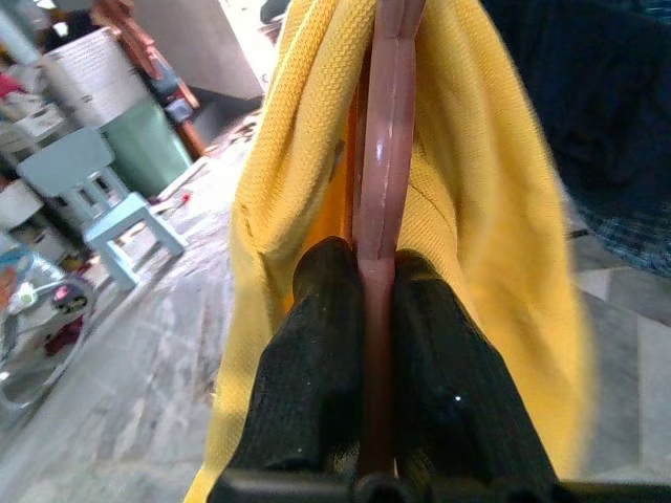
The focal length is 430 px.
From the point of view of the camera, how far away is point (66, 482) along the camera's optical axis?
3.820ft

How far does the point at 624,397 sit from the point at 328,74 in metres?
0.991

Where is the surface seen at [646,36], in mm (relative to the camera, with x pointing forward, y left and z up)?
(436, -318, 215)

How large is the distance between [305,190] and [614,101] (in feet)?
1.712

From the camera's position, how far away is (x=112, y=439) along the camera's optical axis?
121.4 cm

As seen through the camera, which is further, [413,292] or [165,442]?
[165,442]

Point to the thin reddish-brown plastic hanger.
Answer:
(383, 147)

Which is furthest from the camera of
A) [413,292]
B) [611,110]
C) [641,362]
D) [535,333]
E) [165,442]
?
[165,442]

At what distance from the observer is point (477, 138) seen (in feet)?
0.340

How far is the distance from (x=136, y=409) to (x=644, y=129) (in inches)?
54.21

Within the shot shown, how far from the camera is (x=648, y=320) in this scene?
0.906 m

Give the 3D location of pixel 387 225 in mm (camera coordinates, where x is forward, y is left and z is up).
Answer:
(81, -10, 4)

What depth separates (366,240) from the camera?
8.1 centimetres

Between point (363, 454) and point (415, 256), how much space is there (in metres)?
0.038

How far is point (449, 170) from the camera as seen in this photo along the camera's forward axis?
11.0 centimetres

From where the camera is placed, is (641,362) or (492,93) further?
(641,362)

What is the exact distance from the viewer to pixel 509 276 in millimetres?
132

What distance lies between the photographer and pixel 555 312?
12.8 centimetres
